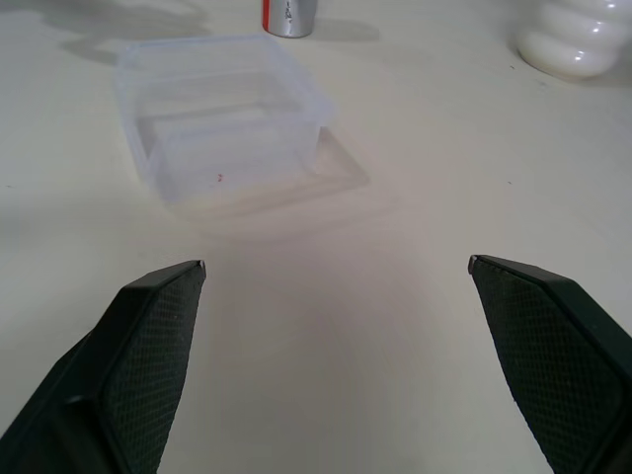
| distance camera to pixel [246, 228] | 21 centimetres. |
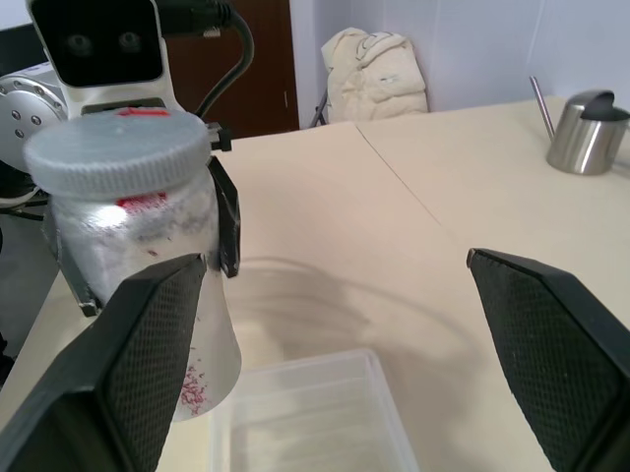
| distance camera to pixel [368, 276] | 36 centimetres. |
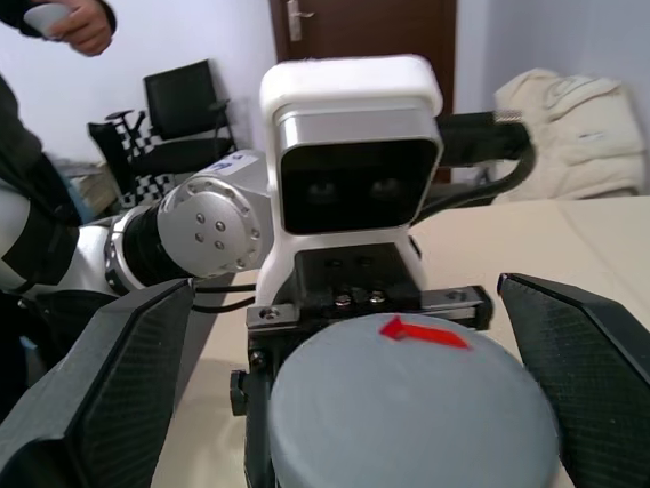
| distance camera to pixel [467, 446] | 7 centimetres. |
